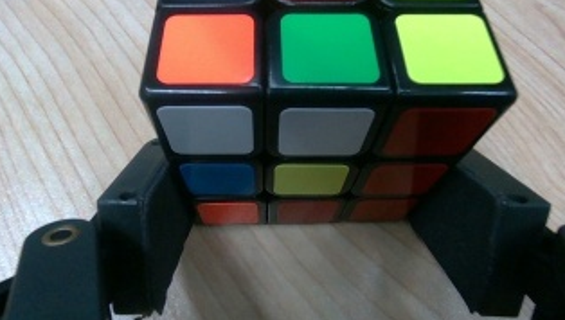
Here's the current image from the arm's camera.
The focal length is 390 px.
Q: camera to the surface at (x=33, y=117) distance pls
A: 11.8 cm.
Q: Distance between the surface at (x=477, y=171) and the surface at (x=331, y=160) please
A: 2.8 cm.
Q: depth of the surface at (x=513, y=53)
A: 13.7 cm.
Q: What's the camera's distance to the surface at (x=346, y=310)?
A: 9.6 cm.
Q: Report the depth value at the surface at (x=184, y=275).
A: 9.8 cm.
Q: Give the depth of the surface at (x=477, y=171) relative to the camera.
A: 7.2 cm.
